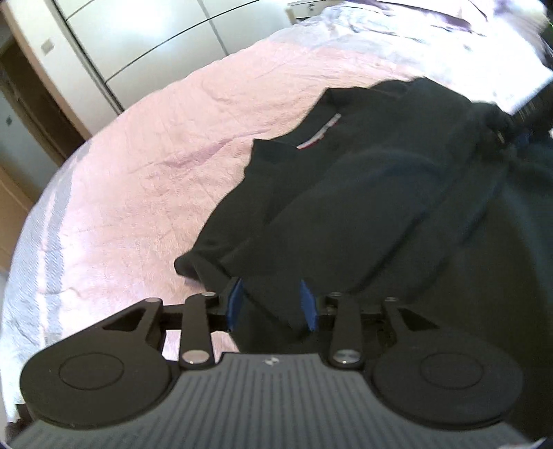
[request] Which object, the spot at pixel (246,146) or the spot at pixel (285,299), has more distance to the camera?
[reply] spot at pixel (246,146)
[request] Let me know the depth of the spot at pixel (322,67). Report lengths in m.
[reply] 0.532
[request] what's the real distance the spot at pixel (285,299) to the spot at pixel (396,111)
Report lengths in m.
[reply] 0.301
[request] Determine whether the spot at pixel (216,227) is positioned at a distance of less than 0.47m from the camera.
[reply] Yes.
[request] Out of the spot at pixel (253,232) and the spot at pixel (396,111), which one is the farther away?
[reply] spot at pixel (396,111)
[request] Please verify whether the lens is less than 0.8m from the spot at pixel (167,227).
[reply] Yes.
